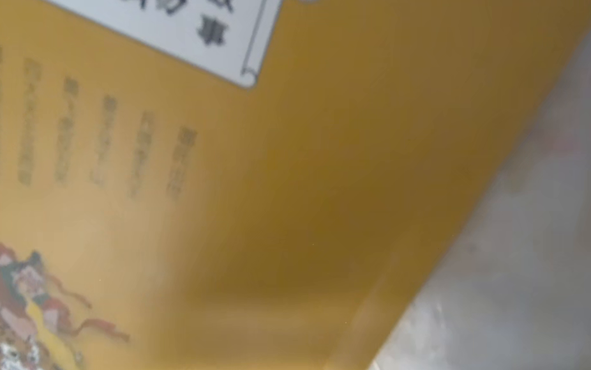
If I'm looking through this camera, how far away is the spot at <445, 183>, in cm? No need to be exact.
9cm
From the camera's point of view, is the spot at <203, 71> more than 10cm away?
no
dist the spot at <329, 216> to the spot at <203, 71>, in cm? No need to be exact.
4cm
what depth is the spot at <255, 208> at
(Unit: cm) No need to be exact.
10cm
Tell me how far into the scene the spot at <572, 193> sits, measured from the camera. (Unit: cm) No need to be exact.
8cm
